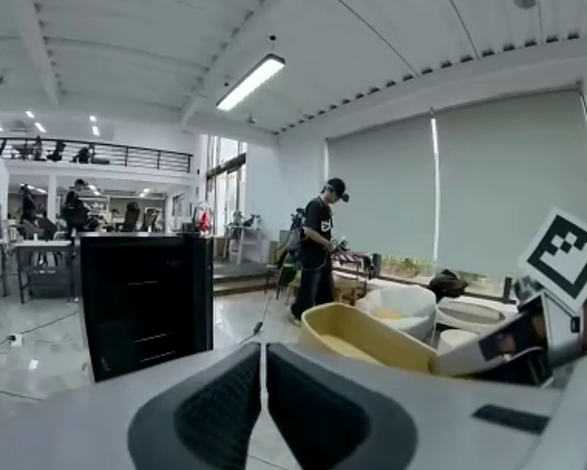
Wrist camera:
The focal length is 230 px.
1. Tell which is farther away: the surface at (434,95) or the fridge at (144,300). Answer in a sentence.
The surface at (434,95) is the more distant one.
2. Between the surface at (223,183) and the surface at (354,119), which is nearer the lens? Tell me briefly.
The surface at (354,119), by the look of it.
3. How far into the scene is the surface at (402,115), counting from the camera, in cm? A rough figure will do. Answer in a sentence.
I'd estimate 278cm.
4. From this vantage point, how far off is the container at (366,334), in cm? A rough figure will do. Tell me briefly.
26cm or so.
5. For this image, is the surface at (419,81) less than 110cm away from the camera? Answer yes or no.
no
